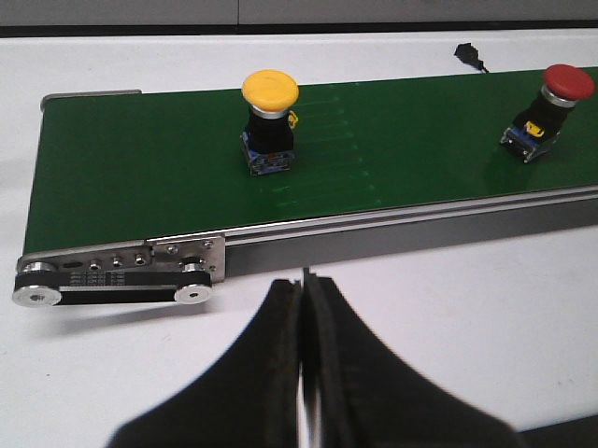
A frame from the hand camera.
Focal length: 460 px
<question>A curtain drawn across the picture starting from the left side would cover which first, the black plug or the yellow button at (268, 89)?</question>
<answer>The yellow button.</answer>
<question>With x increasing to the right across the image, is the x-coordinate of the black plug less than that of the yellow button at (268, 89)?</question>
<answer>No.</answer>
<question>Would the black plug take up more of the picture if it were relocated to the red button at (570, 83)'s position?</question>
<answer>Yes.</answer>
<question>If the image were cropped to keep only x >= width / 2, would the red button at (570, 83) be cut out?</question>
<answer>No.</answer>
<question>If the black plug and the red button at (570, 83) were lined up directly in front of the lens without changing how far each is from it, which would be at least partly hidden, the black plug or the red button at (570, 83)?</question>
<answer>The black plug.</answer>
